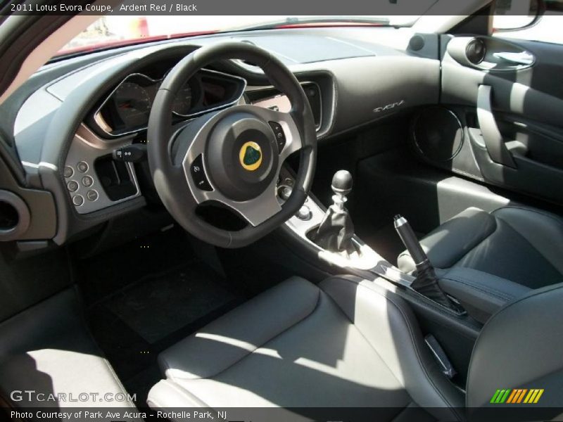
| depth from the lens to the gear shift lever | 1.69 metres |
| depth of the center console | 1.55 metres |
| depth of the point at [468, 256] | 1.71 metres |
